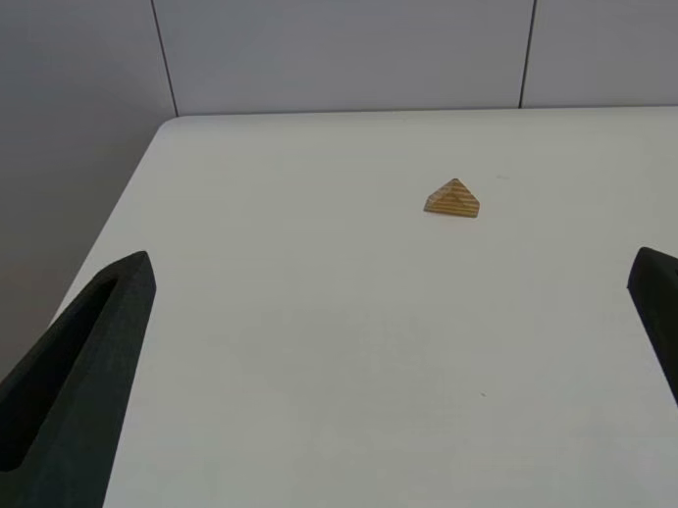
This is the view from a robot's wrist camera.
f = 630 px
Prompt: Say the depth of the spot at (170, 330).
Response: I'd say 463 mm.

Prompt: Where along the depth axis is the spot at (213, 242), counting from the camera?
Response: Close to 548 mm.

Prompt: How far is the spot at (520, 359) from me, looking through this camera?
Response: It's 426 mm away.

